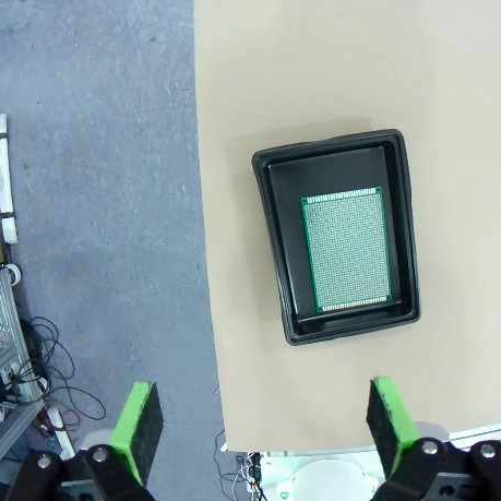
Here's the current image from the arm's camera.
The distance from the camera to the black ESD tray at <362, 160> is 358 mm.
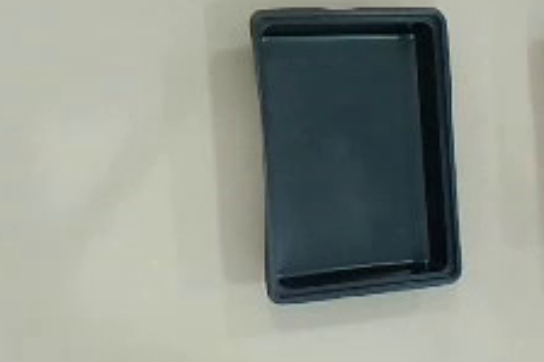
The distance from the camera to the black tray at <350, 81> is 599 mm.
